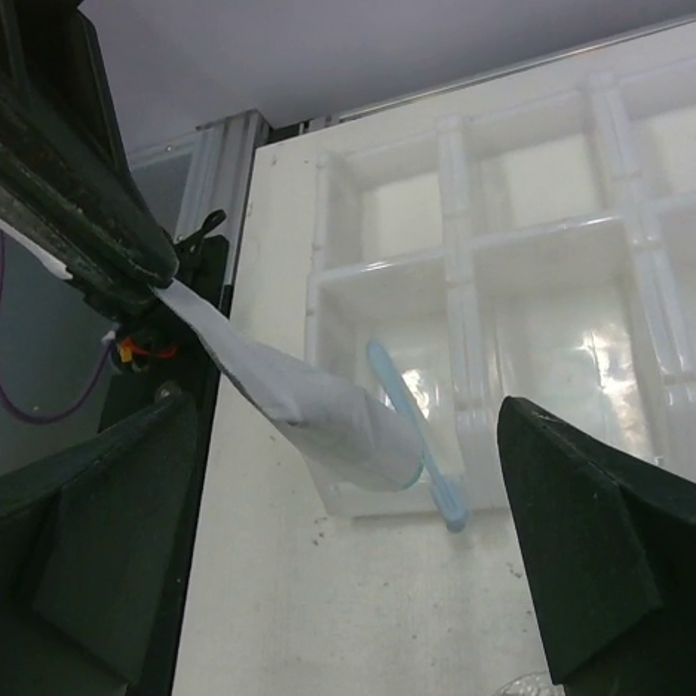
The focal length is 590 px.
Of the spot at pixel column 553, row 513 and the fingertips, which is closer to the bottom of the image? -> The spot at pixel column 553, row 513
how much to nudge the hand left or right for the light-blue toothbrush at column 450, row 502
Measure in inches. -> Right by 2.5 in
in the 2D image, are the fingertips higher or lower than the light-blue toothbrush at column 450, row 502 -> Higher
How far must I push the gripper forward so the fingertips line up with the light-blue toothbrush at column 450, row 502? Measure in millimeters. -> 79 mm
